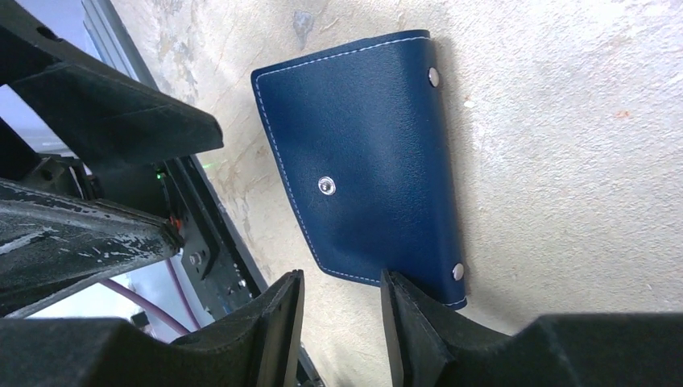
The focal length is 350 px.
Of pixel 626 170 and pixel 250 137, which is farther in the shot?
pixel 250 137

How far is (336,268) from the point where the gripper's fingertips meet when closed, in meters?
0.023

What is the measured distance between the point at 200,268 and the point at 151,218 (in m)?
0.265

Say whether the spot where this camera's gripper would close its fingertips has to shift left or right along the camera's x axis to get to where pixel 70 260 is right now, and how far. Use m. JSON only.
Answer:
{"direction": "left", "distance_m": 0.089}

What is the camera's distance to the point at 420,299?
0.333 ft

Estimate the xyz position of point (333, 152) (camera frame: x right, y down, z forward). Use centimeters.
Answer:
(-0.6, -1.8, 14.1)

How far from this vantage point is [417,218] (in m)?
0.133

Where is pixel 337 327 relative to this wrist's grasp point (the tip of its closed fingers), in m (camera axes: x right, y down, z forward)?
(-0.004, 0.047, 0.076)

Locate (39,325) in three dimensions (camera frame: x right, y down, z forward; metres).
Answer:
(-0.030, 0.013, 0.034)

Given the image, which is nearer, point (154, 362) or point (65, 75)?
point (154, 362)

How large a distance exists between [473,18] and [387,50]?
0.030m

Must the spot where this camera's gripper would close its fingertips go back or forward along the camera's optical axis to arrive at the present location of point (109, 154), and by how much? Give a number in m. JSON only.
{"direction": "forward", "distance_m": 0.025}

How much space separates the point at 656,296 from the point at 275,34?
7.73 inches

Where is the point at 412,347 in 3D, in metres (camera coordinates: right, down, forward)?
(0.018, 0.041, 0.095)

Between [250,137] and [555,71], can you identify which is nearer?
[555,71]

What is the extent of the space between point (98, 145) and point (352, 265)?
0.136 meters

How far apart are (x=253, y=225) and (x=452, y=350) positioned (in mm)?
232

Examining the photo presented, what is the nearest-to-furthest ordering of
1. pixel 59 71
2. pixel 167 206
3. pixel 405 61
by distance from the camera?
pixel 405 61 < pixel 59 71 < pixel 167 206

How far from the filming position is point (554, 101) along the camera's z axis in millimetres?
103

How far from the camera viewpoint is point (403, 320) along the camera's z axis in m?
0.108

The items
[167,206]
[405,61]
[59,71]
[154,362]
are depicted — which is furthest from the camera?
[167,206]

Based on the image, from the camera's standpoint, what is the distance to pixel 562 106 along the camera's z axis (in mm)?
102

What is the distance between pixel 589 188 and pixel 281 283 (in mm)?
102

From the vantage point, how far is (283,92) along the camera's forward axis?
0.140 meters

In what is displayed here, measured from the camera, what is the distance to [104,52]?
1.468 ft

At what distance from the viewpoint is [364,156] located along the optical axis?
134mm

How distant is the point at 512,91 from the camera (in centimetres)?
11.1
